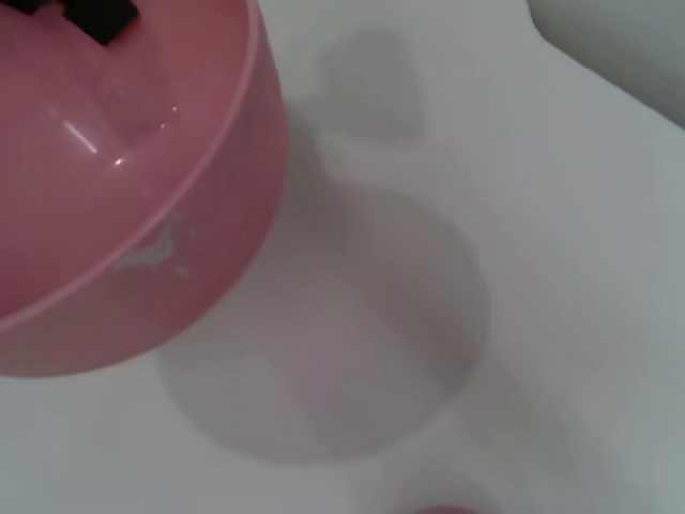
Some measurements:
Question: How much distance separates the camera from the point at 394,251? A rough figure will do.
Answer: roughly 33 cm

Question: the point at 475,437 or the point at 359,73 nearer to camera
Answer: the point at 475,437

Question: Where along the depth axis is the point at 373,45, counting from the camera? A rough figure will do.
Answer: roughly 41 cm

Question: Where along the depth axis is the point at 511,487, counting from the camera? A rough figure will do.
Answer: roughly 26 cm

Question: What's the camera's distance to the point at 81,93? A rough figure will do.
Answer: roughly 31 cm

